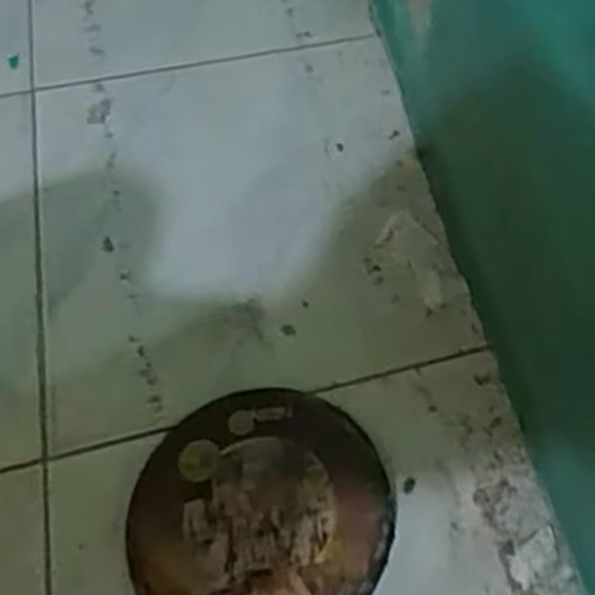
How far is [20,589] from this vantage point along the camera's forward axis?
0.569 metres

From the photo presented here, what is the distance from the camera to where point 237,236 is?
0.671m

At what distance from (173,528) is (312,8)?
0.438 metres

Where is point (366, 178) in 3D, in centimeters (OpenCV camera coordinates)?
(5.2, -9.1, 69.1)

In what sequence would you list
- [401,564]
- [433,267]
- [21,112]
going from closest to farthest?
1. [401,564]
2. [433,267]
3. [21,112]

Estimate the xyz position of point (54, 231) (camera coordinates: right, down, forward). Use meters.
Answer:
(-0.169, -0.049, 0.676)

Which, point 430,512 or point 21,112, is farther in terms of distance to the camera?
point 21,112

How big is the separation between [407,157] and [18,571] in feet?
1.203

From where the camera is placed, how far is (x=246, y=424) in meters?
0.589

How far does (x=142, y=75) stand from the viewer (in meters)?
0.748

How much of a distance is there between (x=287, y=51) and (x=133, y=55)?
0.413 ft

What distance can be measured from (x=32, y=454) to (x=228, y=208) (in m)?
0.207

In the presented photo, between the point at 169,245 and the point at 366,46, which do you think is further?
the point at 366,46

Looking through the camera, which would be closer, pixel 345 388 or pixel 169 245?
pixel 345 388

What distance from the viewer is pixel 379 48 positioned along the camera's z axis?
738 millimetres

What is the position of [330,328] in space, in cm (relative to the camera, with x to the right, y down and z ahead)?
(2.3, 1.9, 62.8)

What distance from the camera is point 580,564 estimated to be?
53.7 cm

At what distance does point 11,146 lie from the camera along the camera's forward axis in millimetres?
715

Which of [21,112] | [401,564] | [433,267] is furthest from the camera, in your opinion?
[21,112]

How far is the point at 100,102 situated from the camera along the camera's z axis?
737 millimetres

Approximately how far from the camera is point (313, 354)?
62.1 centimetres

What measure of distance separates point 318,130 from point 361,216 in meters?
0.089

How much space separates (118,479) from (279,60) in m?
0.353
